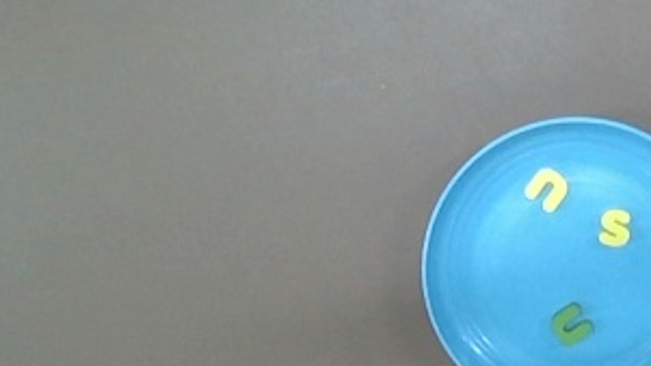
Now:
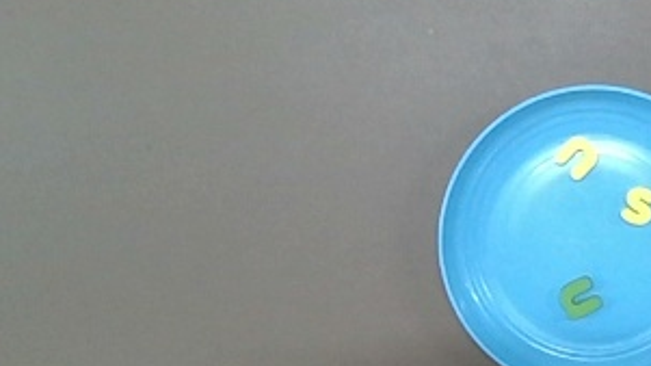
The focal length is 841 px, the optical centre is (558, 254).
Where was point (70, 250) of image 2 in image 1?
[63, 353]
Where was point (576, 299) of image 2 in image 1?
[567, 327]
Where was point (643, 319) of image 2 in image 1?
[635, 335]
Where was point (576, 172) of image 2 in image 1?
[548, 204]
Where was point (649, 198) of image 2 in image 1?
[624, 218]
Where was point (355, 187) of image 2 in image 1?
[333, 250]
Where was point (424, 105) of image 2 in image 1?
[388, 159]
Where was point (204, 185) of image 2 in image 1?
[184, 271]
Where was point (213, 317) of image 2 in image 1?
out of view
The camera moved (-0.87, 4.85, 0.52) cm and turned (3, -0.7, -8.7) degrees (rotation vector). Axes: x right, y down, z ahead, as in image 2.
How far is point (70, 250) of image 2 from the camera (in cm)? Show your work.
In image 1: (63, 353)
Lens distortion: small
Without the rotation = (63, 353) rotated by (-3, 0.7, 8.7) degrees = (62, 322)
Disparity in y = 322 - 250 = 72 px
Pixels from centre = 322 - 254 = 68 px
Depth = (focal length × move down - pixels from centre × move ahead) / disparity = (841 × 4.85 - 68 × 0.52) / 72 = (4078.85 - 35.36) / 72 = 4043.49 / 72 = 56.2 cm
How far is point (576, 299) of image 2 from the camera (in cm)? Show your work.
In image 1: (567, 327)
Lens distortion: small
Without the rotation = (567, 327) rotated by (-3, 0.7, 8.7) degrees = (563, 373)
Disparity in y = 373 - 299 = 74 px
Pixels from centre = 373 - 254 = 119 px
Depth = (focal length × move down - pixels from centre × move ahead) / disparity = (841 × 4.85 - 119 × 0.52) / 74 = (4078.85 - 61.88) / 74 = 4016.97 / 74 = 54.3 cm
